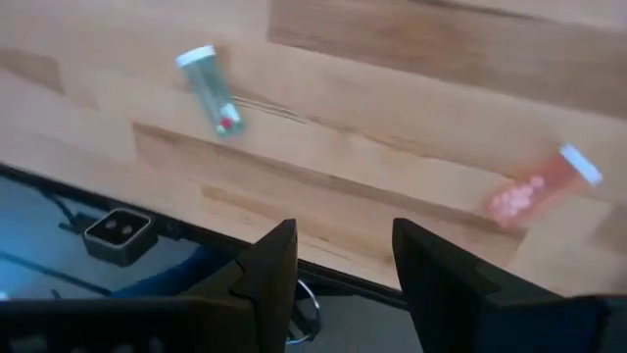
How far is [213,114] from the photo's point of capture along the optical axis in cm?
24.3

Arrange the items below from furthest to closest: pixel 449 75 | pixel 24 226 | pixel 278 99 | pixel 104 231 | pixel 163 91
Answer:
pixel 24 226, pixel 104 231, pixel 163 91, pixel 278 99, pixel 449 75

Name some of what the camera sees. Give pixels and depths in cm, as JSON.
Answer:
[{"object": "pink bottle", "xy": [544, 186], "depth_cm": 21.6}]

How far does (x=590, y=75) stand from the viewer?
0.182 metres

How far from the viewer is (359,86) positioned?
217mm

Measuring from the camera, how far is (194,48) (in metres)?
0.233

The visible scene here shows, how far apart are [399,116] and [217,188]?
171 mm

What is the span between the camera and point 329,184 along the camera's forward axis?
0.256m

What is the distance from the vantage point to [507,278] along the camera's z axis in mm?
65

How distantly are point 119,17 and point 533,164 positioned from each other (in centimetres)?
31.7

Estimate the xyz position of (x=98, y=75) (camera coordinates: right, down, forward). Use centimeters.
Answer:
(-18.7, -8.5, 26.5)

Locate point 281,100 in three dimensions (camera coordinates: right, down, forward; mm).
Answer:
(-28, -56, 234)

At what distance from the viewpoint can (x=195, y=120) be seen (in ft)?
0.854

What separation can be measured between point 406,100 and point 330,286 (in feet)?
0.610

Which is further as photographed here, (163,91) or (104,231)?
(104,231)

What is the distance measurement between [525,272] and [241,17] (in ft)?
0.934

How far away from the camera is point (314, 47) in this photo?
0.696ft

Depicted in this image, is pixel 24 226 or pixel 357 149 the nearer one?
pixel 357 149
